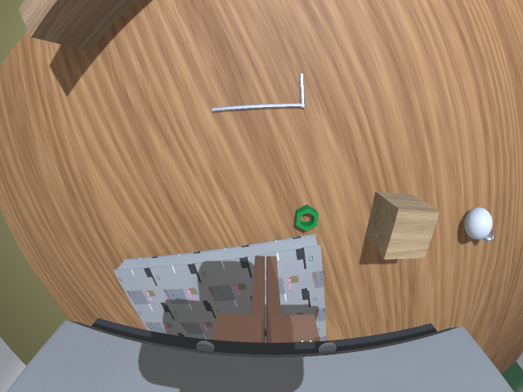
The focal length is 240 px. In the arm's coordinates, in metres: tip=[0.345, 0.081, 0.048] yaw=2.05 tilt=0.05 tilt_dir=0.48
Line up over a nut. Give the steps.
Nut: pixel (309, 223)
Where the gripper would land: (265, 200)
Offset right in the image ≈ 0.041 m
Offset up in the image ≈ -0.019 m
Image right, in the arm's axes = (cos(yaw), sin(yaw)) = (cos(2.05), sin(2.05)) = (-0.461, 0.887)
Image up, in the arm's axes = (-sin(yaw), cos(yaw)) = (-0.887, -0.461)
Move = offset right × image right + offset up × image up = 0.041 × (-0.461, 0.887) + (-0.019) × (-0.887, -0.461) = (-0.002, 0.045) m
New position = tip + move = (0.345, 0.081) + (-0.002, 0.045) = (0.343, 0.126) m
Distance to move = √((-0.002)² + 0.045²) = 0.045 m
Lined up to begin with (within 0.02 m)? 0.045 ≥ 0.02, so no
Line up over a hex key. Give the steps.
Hex key: pixel (269, 104)
Where the gripper would land: (265, 200)
Offset right in the image ≈ 0.002 m
Offset up in the image ≈ 0.084 m
Image right, in the arm's axes = (cos(yaw), sin(yaw)) = (cos(2.05), sin(2.05)) = (-0.461, 0.887)
Image up, in the arm's axes = (-sin(yaw), cos(yaw)) = (-0.887, -0.461)
Move = offset right × image right + offset up × image up = 0.002 × (-0.461, 0.887) + 0.084 × (-0.887, -0.461) = (-0.075, -0.037) m
New position = tip + move = (0.345, 0.081) + (-0.075, -0.037) = (0.270, 0.044) m
Distance to move = √((-0.075)² + (-0.037)²) = 0.084 m
Lined up to begin with (within 0.02 m)? 0.084 ≥ 0.02, so no
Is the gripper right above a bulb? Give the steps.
Bulb: pixel (479, 224)
Where the gripper would land: (265, 200)
Offset right in the image ≈ 0.237 m
Offset up in the image ≈ -0.013 m
Image right, in the arm's axes = (cos(yaw), sin(yaw)) = (cos(2.05), sin(2.05)) = (-0.461, 0.887)
Image up, in the arm's axes = (-sin(yaw), cos(yaw)) = (-0.887, -0.461)
Move = offset right × image right + offset up × image up = 0.237 × (-0.461, 0.887) + (-0.013) × (-0.887, -0.461) = (-0.098, 0.216) m
New position = tip + move = (0.345, 0.081) + (-0.098, 0.216) = (0.247, 0.297) m
Distance to move = √((-0.098)² + 0.216²) = 0.237 m
Lined up (within 0.02 m)? 0.237 ≥ 0.02, so no
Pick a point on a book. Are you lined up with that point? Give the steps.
Book: pixel (222, 285)
Where the gripper would land: (265, 200)
Offset right in the image ≈ -0.038 m
Offset up in the image ≈ -0.079 m
Image right, in the arm's axes = (cos(yaw), sin(yaw)) = (cos(2.05), sin(2.05)) = (-0.461, 0.887)
Image up, in the arm's axes = (-sin(yaw), cos(yaw)) = (-0.887, -0.461)
Move = offset right × image right + offset up × image up = -0.038 × (-0.461, 0.887) + (-0.079) × (-0.887, -0.461) = (0.088, 0.003) m
New position = tip + move = (0.345, 0.081) + (0.088, 0.003) = (0.433, 0.084) m
Distance to move = √(0.088² + 0.003²) = 0.088 m
Lined up (within 0.02 m)? 0.088 ≥ 0.02, so no
